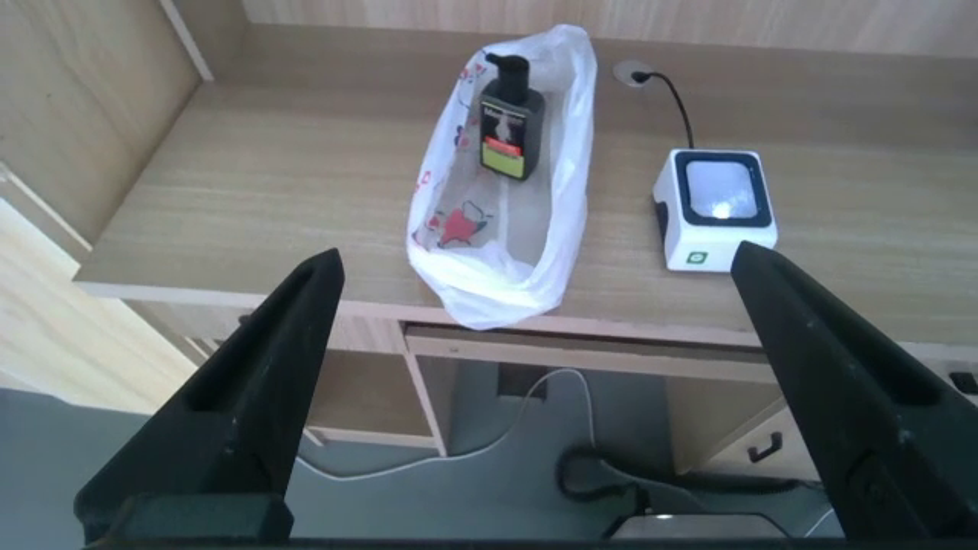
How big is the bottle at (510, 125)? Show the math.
Physical size ≈ 12.7 cm
Edge pixels: (508, 174), (515, 55)
Apparent size = √((515 - 508)² + (174 - 55)²) = 119 px
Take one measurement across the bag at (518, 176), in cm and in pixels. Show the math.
Physical size ≈ 14.9 cm
Edge pixels: (424, 161), (585, 188)
Apparent size = √((585 - 424)² + (188 - 161)²) = 163 px
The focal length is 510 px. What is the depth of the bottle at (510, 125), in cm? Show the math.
Distance = focal length · physical size / apparent size = 510 · 12.7 / 119 = 54.4 cm
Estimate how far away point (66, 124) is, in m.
0.515
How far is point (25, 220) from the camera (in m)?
0.504
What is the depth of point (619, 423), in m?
1.146
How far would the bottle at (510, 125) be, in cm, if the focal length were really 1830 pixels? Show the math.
Distance = focal length · physical size / apparent size = 1830 · 12.7 / 119 = 195.3 cm
